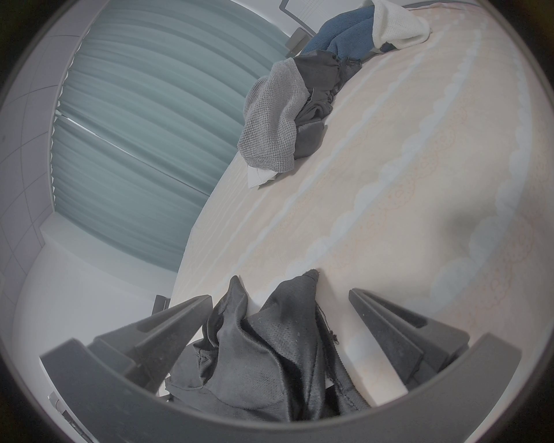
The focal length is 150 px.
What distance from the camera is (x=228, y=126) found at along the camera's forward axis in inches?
43.70

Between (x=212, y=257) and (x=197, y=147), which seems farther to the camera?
(x=197, y=147)

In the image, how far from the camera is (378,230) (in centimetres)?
8.6

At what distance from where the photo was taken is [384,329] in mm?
51

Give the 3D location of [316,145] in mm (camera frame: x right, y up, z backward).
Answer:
(55, 104, -187)

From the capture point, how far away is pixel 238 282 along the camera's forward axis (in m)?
0.19

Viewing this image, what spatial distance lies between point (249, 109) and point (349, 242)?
282mm

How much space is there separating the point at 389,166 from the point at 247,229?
21.7 centimetres

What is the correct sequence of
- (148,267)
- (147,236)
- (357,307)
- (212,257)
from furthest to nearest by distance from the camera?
(148,267), (147,236), (212,257), (357,307)

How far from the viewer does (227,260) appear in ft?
0.88

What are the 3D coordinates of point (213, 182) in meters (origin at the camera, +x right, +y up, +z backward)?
(-0.627, 0.387, -1.395)

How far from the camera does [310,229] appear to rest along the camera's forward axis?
0.453ft

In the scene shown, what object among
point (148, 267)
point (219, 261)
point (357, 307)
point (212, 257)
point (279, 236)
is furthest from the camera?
point (148, 267)

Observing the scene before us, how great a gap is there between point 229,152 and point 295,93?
48.83 inches

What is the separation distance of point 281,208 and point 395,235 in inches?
5.39

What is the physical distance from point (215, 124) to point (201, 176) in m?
0.50

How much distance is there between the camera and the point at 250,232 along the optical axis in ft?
0.78

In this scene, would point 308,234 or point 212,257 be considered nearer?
point 308,234

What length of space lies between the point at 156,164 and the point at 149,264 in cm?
166.7

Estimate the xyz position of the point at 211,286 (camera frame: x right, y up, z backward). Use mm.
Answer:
(-138, -138, -285)

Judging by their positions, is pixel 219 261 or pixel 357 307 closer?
pixel 357 307

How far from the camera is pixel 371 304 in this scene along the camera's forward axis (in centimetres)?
6.3

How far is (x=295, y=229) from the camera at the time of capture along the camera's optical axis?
0.511 ft
